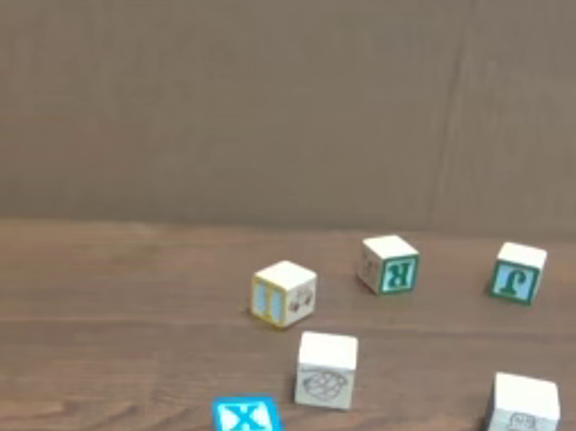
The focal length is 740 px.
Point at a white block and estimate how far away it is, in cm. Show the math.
Pixel: (325, 350)
Opposite edges: (322, 407), (330, 337)
Span in pixels = √((330 − 322)² + (407 − 337)²) = 70 px
Physical span ≈ 3.8 cm
Distance from the camera = focal length × physical span ÷ span in pixels = 740 × 3.8 ÷ 70 = 40.2 cm
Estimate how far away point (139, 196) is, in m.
0.626
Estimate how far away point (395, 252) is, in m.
0.507
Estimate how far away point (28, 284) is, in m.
0.520
